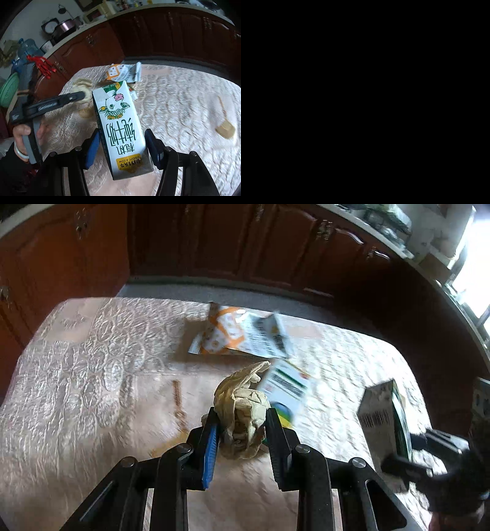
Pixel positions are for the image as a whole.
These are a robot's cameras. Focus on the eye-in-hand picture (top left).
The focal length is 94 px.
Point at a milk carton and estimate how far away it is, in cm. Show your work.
Location: (118, 120)
Opposite edges: (100, 136), (141, 125)
Apparent size = √((141 − 100)² + (136 − 125)²) = 42 px
Physical size ≈ 4.7 cm
Distance = focal length × physical size / apparent size = 94 × 4.7 / 42 = 10.5 cm
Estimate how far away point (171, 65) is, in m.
0.945
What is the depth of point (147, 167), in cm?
8.6
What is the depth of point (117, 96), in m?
0.110
